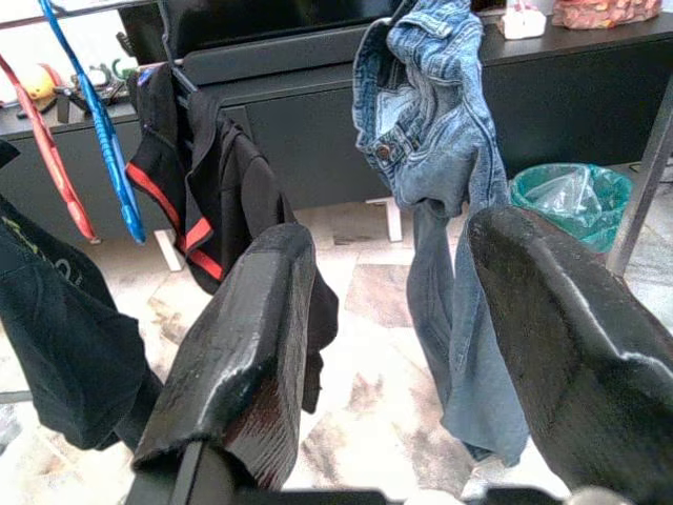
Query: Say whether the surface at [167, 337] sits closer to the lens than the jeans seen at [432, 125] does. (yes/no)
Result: No.
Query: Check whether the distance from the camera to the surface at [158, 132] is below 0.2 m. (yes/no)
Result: No.
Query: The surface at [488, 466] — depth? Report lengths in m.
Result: About 0.738 m.
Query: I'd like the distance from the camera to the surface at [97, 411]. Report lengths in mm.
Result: About 474 mm.
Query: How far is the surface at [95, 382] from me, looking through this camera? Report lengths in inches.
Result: About 18.4 in.
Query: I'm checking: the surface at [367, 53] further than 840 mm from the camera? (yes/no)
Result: No.
